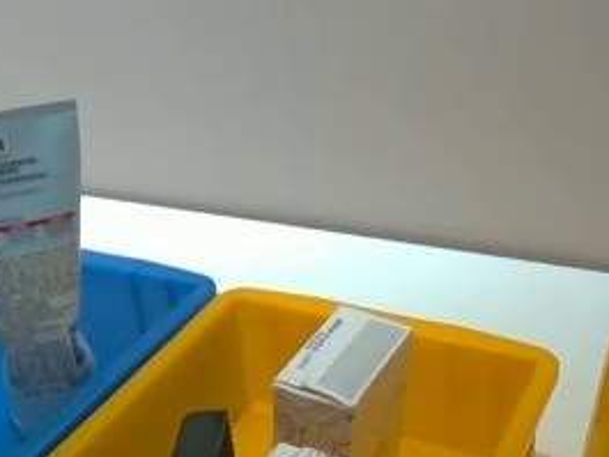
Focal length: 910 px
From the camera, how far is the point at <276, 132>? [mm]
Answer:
672 mm
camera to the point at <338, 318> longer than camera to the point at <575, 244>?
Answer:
nope
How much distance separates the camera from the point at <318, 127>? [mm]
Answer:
656 mm
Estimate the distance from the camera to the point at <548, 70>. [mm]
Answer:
569 mm
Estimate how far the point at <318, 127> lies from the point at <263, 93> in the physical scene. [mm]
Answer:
46 mm
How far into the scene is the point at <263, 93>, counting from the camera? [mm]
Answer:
659 mm
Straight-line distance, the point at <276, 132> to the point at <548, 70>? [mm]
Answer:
203 mm
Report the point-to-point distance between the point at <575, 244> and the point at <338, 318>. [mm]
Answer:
317 mm
